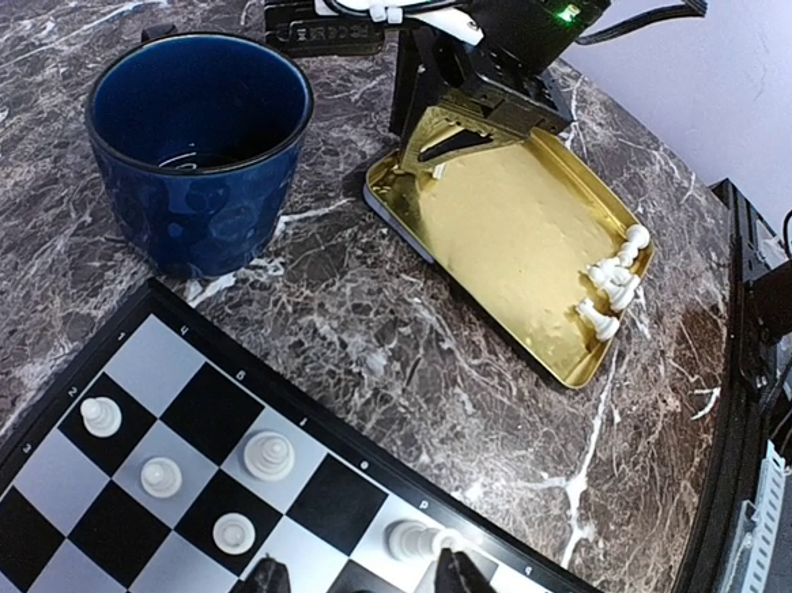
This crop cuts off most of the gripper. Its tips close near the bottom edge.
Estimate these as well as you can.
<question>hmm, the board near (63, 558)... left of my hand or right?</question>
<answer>Should be left.</answer>
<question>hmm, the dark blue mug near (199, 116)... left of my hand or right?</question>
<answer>Should be left.</answer>
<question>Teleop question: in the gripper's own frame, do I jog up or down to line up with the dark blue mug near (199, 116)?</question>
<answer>For pointing at the dark blue mug near (199, 116), the required vertical shift in the tool frame is up.</answer>
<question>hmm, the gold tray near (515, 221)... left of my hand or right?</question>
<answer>Should be right.</answer>
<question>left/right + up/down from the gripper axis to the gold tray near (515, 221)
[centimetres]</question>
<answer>To line the gripper up with the gold tray near (515, 221) in its own frame, it should move 10.1 cm right and 3.4 cm up.</answer>
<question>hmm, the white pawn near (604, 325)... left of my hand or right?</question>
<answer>Should be right.</answer>
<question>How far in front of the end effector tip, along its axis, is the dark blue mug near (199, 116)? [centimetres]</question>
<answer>The dark blue mug near (199, 116) is 17.2 cm ahead.</answer>
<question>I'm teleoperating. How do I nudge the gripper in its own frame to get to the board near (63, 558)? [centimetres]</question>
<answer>In the end effector's own frame, reaching the board near (63, 558) takes a move of 11.6 cm left, 5.3 cm down and 3.1 cm forward.</answer>
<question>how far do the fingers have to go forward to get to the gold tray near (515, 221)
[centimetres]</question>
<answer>That'd be 22.8 cm.</answer>
